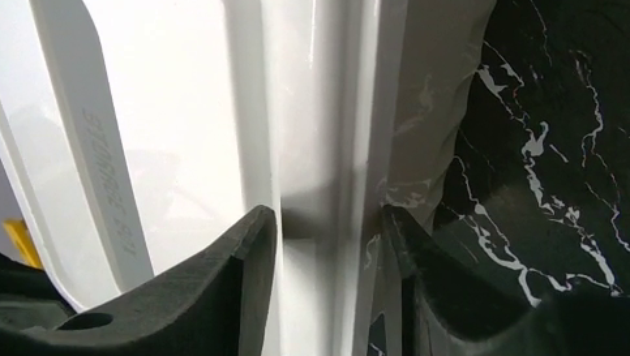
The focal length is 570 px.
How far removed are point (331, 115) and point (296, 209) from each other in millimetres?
31

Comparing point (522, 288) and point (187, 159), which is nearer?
point (187, 159)

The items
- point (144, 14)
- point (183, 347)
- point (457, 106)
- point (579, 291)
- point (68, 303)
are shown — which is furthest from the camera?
point (68, 303)

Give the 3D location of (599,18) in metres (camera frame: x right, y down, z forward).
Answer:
(0.117, -0.065, 0.221)

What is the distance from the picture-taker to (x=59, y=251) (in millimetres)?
317

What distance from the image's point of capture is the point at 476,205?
0.32m

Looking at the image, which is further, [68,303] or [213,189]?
[68,303]

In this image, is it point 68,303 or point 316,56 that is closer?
point 316,56

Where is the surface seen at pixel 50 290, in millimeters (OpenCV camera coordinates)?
(-165, 70, 369)

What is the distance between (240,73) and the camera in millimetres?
142

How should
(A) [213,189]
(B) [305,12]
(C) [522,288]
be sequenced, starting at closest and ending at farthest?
(B) [305,12], (A) [213,189], (C) [522,288]

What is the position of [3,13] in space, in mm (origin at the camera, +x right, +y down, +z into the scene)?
(-115, -61, 213)

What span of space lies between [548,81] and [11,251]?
84.8 centimetres

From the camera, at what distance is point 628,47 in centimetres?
22.0

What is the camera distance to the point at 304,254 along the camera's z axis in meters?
0.15

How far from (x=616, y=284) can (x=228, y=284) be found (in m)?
0.25

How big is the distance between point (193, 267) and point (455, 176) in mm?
239

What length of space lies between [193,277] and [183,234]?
0.360 ft

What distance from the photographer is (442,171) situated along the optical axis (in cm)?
30.4

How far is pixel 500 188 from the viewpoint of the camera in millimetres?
299

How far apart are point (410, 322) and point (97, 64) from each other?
152mm

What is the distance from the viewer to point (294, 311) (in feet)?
0.56

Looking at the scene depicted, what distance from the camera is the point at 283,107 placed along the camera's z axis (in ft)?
0.44
